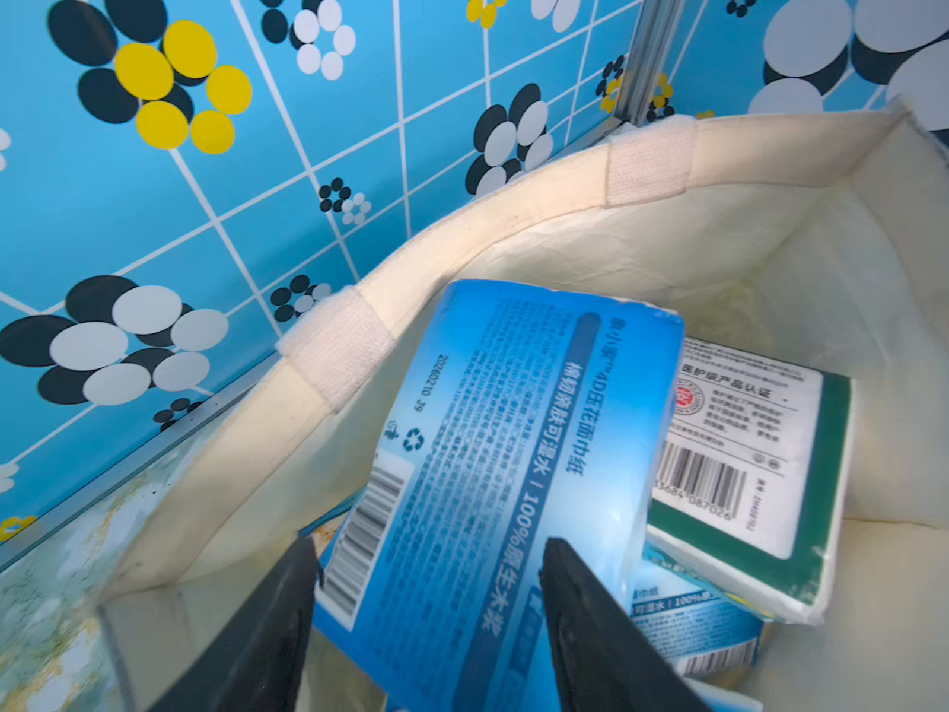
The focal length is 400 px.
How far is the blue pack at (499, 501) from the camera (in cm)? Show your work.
Actual span ≈ 8.8 cm
Edge pixels: (370, 474), (643, 531)
Span in pixels = √((643 - 370)² + (531 - 474)²) = 279 px
Depth = focal length × actual span / span in pixels = 400 × 8.8 / 279 = 12.6 cm
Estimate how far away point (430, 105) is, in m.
0.426
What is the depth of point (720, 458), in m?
0.162
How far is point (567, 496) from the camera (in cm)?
12.0
